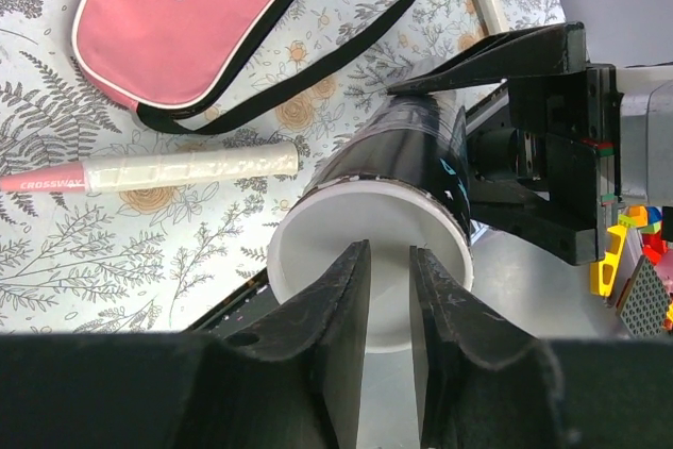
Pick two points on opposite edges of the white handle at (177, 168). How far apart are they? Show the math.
Physical span ≈ 15.8 cm
Edges: (85, 177), (298, 158)
Span in the image = sqrt((298 - 85)^2 + (177 - 158)^2) = 214 px
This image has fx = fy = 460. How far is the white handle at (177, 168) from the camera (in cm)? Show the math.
Depth = focal length * physical span / span in the image = 460 * 15.8 / 214 = 34.0 cm
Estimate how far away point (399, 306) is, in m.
0.157
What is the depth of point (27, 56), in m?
0.313
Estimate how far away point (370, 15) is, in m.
0.488
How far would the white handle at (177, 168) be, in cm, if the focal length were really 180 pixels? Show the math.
Depth = focal length * physical span / span in the image = 180 * 15.8 / 214 = 13.3 cm
